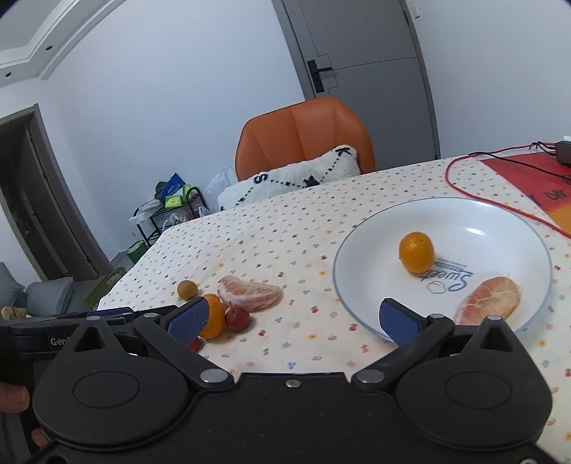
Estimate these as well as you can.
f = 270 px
[request] Which one is closer up, the peeled segment at [489, 299] or pixel [295, 286]?
[reply] That would be the peeled segment at [489, 299].
[request] What's the camera's distance to the white plate at [507, 221]? No need to be exact.
[reply] Looks like 0.21 m.
[request] is pixel [143, 166] behind pixel [300, 245] depth-wise
[reply] yes
